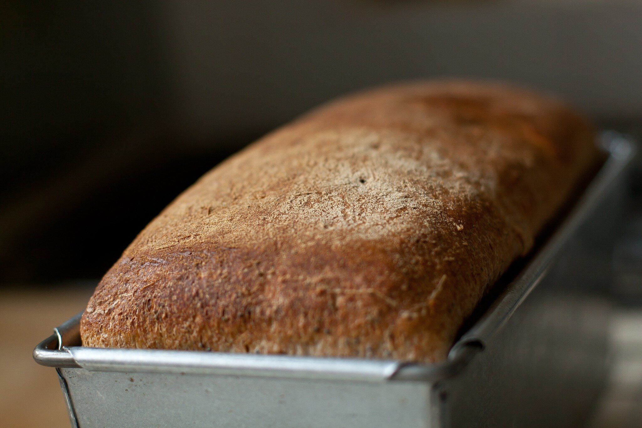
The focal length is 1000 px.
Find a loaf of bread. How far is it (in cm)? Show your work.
Pixel: (350, 227)
Endpoints: (81, 331), (593, 134)
Size in the image = √((593 − 81)² + (331 − 134)²) = 549 px
Real size ≈ 17.0 cm
Depth = focal length × real size ÷ size in the image = 1000 × 17.0 ÷ 549 = 31.0 cm
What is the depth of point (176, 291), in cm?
29.4
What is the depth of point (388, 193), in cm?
31.9
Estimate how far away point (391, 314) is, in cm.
27.6
